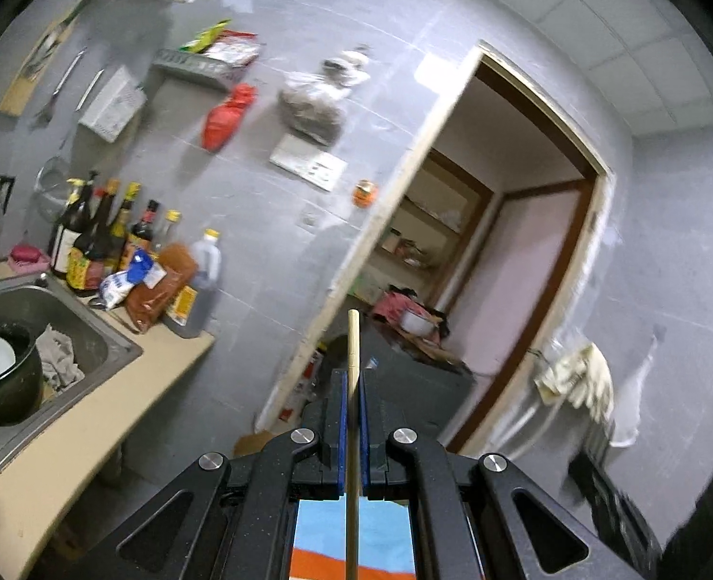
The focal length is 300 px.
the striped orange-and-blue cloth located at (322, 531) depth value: 29.6 centimetres
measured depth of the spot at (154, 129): 58.8 centimetres
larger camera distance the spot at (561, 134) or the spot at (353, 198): the spot at (561, 134)
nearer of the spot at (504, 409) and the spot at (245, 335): the spot at (245, 335)
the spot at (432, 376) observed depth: 123.2 centimetres
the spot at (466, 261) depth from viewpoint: 202.0 centimetres
